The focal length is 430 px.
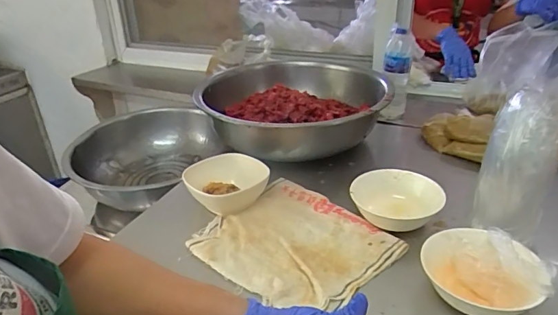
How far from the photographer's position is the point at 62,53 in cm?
159.0

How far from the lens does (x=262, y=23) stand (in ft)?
4.796

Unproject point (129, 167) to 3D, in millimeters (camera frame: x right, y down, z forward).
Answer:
(-403, 26, 1158)

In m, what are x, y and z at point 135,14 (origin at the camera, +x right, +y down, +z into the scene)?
(-0.507, -0.505, 1.521)

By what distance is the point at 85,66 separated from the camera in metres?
1.574

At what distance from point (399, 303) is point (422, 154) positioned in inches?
18.21

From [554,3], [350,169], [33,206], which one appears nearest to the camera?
[33,206]

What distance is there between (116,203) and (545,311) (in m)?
0.844

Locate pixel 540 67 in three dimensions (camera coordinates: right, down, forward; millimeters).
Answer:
(599, -205, 995)

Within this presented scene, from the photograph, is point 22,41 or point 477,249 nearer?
point 477,249

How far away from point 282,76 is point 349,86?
0.164 metres

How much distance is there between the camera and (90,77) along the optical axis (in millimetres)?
1424

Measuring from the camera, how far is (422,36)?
4.465 feet

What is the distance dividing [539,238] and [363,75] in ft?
1.731

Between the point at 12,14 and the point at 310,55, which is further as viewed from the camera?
the point at 12,14

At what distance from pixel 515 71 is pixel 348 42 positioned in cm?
51.2

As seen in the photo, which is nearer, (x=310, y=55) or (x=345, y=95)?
(x=345, y=95)

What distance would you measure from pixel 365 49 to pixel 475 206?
0.840 metres

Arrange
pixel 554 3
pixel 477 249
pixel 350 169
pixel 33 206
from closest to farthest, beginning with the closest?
pixel 33 206 → pixel 477 249 → pixel 350 169 → pixel 554 3

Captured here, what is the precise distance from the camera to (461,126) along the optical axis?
33.83 inches

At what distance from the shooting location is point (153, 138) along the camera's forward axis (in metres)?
1.187

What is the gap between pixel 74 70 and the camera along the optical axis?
160.4 cm

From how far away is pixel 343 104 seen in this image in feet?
3.399
